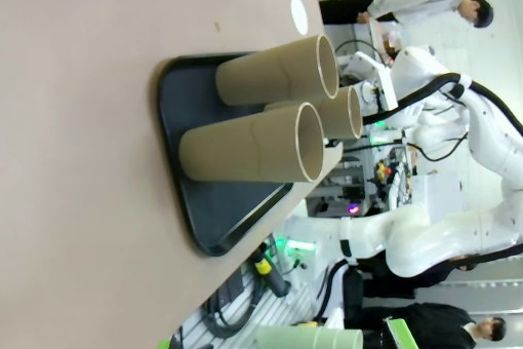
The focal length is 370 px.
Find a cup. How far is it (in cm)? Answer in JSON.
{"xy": [296, 71], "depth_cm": 44.4}
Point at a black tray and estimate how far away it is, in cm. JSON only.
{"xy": [220, 209], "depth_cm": 51.6}
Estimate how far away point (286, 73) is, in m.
0.451
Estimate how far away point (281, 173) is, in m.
0.386
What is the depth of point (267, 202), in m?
0.633
